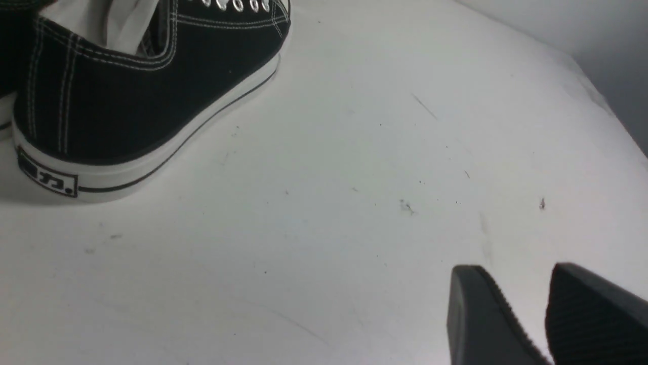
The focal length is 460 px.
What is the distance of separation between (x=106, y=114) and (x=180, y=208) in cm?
6.4

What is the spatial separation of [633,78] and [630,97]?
0.106ft

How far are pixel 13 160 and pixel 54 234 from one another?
0.05m

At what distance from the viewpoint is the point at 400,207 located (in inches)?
12.64

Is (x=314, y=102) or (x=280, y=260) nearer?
(x=280, y=260)

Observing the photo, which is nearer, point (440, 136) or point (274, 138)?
point (274, 138)

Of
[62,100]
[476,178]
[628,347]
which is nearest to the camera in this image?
[628,347]

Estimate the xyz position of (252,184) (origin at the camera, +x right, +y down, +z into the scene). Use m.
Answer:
(-0.044, -0.001, 0.280)

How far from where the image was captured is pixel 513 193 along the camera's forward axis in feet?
1.29

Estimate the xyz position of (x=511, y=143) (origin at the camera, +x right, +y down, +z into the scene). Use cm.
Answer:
(18.7, -4.3, 46.1)

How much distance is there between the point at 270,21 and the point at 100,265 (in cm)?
20.0

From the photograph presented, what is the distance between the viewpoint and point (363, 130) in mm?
370

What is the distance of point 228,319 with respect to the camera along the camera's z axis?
8.44 inches

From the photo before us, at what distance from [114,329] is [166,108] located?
106mm

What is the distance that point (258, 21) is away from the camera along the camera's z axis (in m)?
0.31

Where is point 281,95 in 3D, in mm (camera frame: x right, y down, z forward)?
(-34, -71, 357)

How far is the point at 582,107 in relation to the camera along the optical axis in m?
0.62

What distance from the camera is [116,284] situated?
0.20 metres

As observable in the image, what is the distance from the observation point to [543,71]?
2.181 ft

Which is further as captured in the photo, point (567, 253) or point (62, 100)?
point (567, 253)

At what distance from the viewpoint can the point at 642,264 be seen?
396 mm

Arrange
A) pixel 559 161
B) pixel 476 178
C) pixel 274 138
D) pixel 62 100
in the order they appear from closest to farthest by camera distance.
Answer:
pixel 62 100 → pixel 274 138 → pixel 476 178 → pixel 559 161

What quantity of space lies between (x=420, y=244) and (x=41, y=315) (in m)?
0.21
